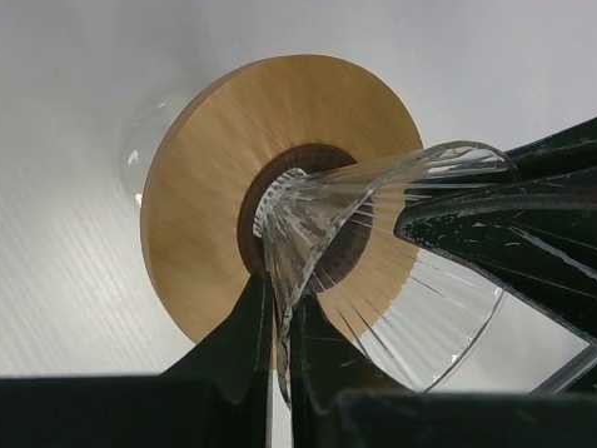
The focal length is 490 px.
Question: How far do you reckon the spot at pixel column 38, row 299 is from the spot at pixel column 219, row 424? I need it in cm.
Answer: 27.3 cm

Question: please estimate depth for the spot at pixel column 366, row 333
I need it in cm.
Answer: 19.5 cm

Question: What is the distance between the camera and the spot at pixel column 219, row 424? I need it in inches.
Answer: 1.6 in

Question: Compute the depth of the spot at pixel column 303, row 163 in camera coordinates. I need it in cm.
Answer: 17.6 cm

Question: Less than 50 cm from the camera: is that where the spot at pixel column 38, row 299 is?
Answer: yes

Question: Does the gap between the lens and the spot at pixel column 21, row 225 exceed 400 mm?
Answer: no

